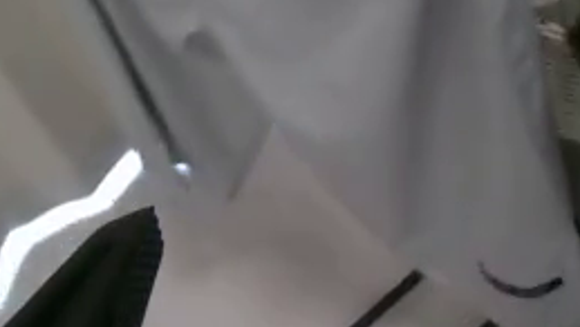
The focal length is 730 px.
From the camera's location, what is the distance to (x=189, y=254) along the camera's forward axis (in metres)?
1.225

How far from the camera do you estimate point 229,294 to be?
3.776 ft

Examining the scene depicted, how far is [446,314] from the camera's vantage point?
1.037 metres

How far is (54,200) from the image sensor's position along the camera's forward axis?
1318 millimetres

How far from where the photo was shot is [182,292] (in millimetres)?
1174

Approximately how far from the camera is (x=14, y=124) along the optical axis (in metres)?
1.217

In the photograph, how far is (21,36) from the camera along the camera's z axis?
1163 millimetres

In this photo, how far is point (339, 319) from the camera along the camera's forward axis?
3.529ft
